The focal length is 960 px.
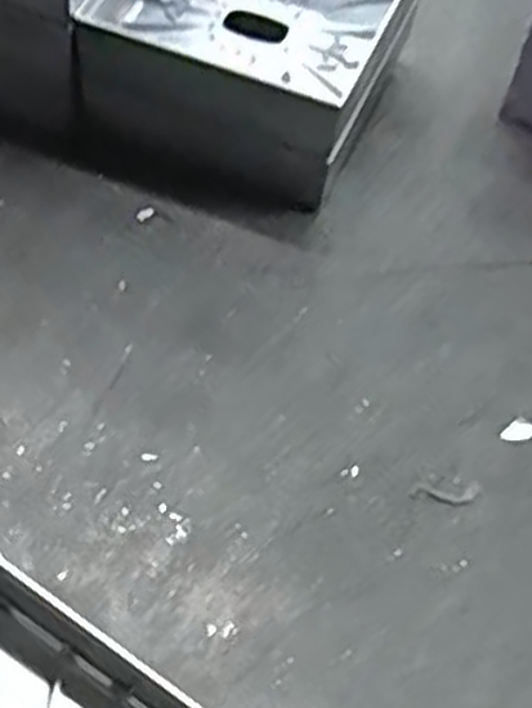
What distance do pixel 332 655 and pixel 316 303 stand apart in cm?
17.2

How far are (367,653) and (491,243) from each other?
0.731ft

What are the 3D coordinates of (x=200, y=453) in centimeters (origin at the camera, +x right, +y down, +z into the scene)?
(-2.8, 4.3, 40.6)

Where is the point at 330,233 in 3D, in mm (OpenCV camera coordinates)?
(30, -57, 486)

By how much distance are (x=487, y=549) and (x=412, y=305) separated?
0.127 m

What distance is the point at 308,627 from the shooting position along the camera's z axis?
36.3 centimetres

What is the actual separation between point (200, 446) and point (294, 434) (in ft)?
0.135

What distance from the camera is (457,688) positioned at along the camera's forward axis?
353 mm

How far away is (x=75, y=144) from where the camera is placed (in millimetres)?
519

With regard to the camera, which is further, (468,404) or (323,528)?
(468,404)

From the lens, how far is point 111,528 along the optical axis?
381mm

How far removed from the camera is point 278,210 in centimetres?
48.5

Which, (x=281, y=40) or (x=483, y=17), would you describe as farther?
(x=483, y=17)

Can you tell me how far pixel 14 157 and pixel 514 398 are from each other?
0.903 ft

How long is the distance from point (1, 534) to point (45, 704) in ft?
0.288

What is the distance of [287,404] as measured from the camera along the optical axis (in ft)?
1.398

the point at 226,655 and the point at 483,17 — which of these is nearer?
the point at 226,655

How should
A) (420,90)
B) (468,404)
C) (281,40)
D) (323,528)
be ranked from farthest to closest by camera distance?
(420,90)
(281,40)
(468,404)
(323,528)

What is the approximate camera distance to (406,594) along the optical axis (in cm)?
37.5

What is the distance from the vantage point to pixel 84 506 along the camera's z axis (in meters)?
0.385

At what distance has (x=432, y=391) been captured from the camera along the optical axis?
43.6 cm

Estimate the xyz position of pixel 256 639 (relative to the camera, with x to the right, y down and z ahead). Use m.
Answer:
(-0.003, 0.109, 0.358)

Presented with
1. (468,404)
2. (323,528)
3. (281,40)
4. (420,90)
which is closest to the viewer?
(323,528)
